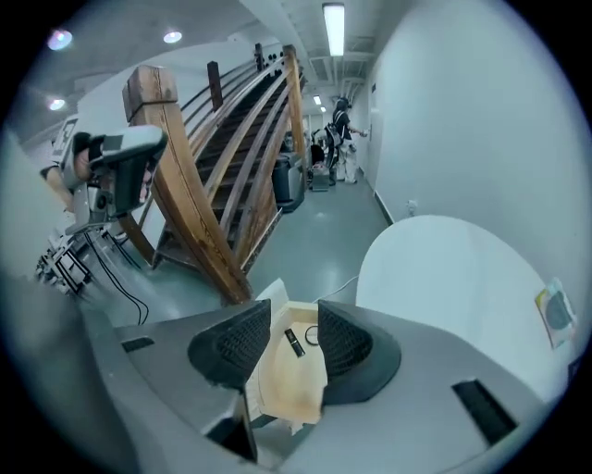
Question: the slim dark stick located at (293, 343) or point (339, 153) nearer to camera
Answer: slim dark stick located at (293, 343)

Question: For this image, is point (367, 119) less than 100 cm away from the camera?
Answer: No

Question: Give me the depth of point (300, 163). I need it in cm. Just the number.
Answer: 175.5

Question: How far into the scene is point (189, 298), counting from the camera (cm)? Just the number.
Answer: 97.5

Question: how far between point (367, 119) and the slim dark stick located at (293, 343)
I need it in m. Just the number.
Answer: 3.562

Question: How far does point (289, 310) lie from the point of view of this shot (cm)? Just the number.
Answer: 29.6

